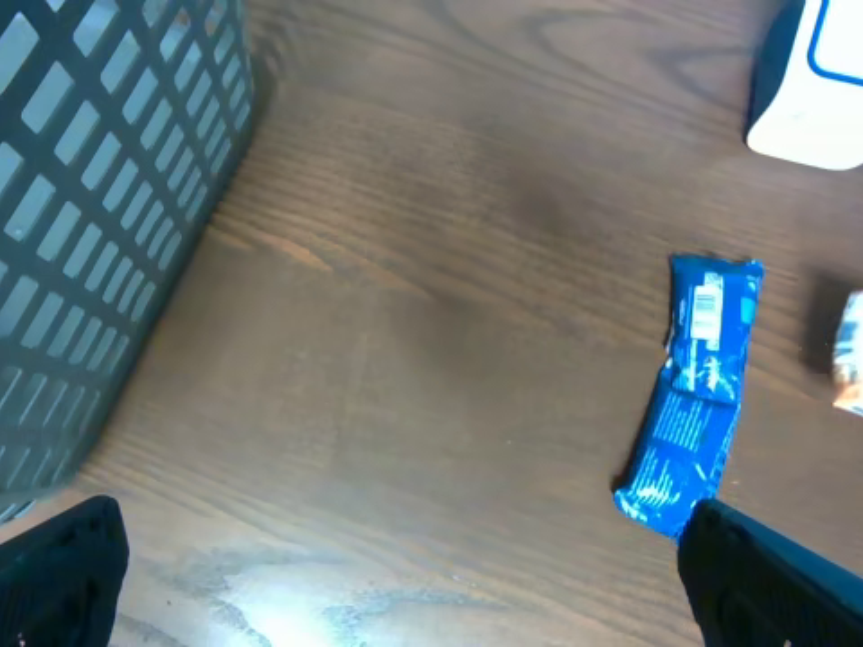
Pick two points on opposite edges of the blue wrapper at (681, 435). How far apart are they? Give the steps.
True size ≈ 19.0 cm
Edges: (658, 531), (724, 261)
Apparent size = √((724 − 658)² + (531 − 261)²) = 278 px
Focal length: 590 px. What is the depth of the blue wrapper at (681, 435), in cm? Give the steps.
Distance from the camera = focal length × true size / apparent size = 590 × 19.0 / 278 = 40.3 cm
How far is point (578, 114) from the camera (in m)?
0.457
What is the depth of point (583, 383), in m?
0.401
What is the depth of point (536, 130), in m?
0.453
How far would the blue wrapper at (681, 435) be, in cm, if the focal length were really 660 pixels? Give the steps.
Distance from the camera = focal length × true size / apparent size = 660 × 19.0 / 278 = 45.1 cm
